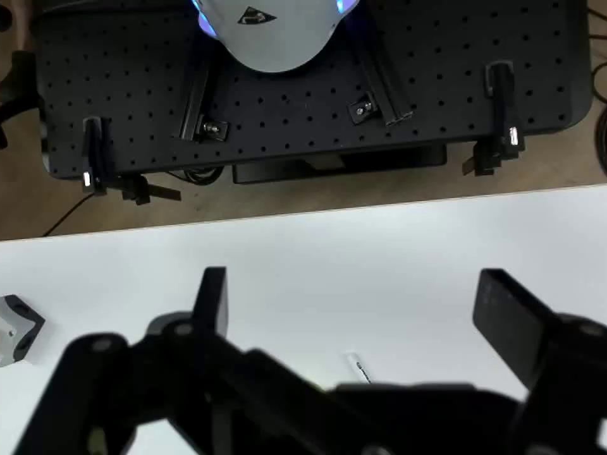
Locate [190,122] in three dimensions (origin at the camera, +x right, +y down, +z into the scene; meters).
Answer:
(-0.142, -0.131, 0.574)

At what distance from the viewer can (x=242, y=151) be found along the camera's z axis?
583mm

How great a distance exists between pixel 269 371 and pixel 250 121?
1.702 ft

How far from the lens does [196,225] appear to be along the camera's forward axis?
657 millimetres

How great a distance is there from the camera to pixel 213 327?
0.400ft

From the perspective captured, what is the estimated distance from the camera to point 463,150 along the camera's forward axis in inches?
53.50

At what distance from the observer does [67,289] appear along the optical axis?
2.278ft

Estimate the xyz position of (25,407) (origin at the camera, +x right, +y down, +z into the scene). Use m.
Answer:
(-0.448, 0.291, 0.716)

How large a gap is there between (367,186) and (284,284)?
0.822m

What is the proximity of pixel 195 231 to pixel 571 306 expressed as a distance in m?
0.490

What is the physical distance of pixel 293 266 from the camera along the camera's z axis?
25.02 inches

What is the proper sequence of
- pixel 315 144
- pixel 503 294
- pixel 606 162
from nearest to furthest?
pixel 503 294 < pixel 315 144 < pixel 606 162

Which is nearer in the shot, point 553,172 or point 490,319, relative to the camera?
point 490,319

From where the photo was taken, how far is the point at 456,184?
4.464 feet

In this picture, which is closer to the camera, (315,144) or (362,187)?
(315,144)

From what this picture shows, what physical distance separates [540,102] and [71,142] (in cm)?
58.6

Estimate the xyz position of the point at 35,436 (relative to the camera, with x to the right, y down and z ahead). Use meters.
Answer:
(-0.047, 0.037, 0.078)

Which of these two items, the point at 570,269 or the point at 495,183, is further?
the point at 495,183

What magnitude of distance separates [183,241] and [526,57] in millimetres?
484

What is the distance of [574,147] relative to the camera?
1306 millimetres

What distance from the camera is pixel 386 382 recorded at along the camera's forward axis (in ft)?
2.029

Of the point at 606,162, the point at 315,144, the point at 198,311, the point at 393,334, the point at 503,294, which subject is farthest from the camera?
the point at 606,162

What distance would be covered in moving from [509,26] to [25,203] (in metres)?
1.575
